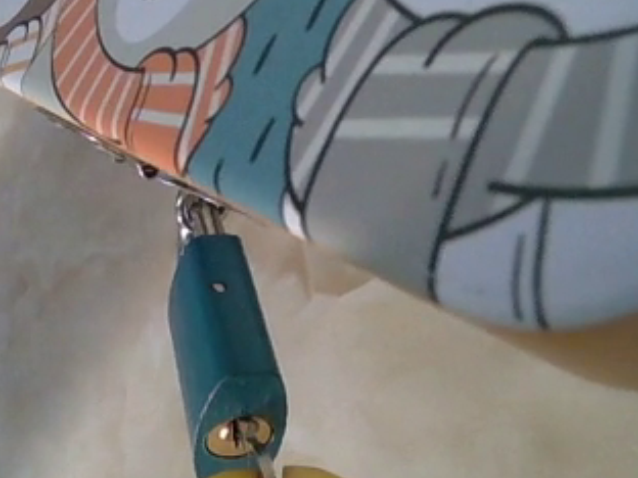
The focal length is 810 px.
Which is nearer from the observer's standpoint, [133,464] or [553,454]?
[553,454]

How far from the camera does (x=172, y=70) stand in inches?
2.70

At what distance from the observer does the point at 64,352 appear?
219 mm

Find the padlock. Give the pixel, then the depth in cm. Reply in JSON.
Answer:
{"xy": [225, 350], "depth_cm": 9.2}

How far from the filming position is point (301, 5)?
5.8cm

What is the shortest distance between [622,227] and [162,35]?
0.049 m

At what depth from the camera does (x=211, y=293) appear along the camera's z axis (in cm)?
9.8

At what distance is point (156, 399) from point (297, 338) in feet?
0.146

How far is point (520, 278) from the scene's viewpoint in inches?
1.55

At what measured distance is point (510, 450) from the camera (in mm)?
118

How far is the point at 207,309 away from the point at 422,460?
0.050 meters

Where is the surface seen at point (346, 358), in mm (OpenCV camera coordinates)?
(5, 21, 146)

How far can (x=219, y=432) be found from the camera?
9.6cm

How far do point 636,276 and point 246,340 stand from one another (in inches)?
2.43

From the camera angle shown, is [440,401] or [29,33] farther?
[440,401]

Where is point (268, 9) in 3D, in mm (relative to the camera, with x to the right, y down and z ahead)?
(-4, -18, 61)

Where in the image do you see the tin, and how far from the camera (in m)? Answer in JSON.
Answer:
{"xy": [587, 21], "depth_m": 0.041}

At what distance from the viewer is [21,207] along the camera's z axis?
277mm

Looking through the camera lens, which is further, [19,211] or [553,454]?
[19,211]
